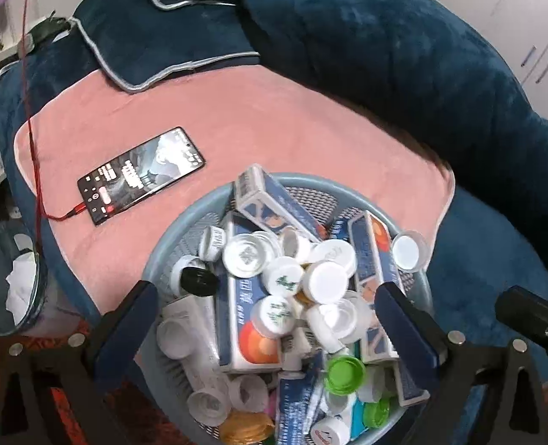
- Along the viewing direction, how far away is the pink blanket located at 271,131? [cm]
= 36.8
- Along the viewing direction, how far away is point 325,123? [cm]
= 42.1
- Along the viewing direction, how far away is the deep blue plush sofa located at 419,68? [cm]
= 35.3
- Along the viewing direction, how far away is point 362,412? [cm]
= 15.6
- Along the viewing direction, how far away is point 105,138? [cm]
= 27.6
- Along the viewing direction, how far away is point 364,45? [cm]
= 37.0
